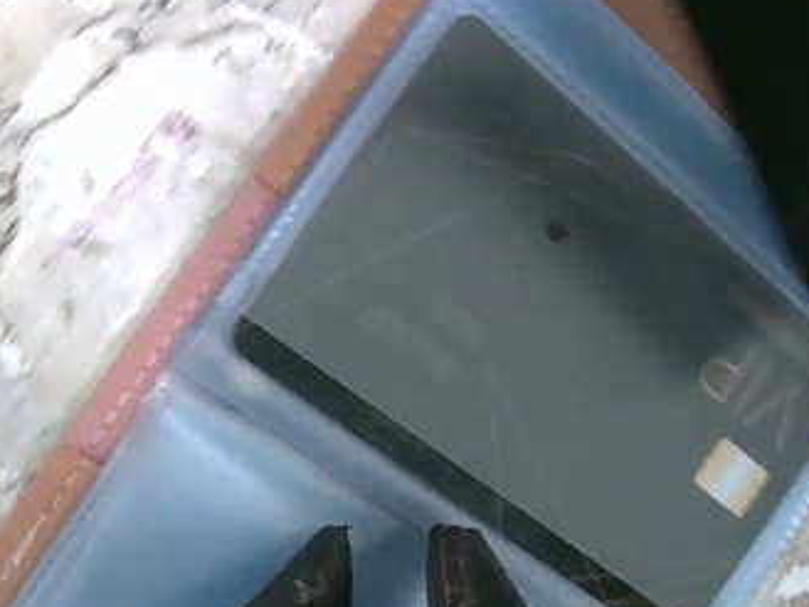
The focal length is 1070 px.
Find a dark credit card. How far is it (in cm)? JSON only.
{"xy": [506, 314], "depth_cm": 15.6}
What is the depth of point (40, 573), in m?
0.14
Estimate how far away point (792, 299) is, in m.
0.17
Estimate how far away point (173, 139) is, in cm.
14.0
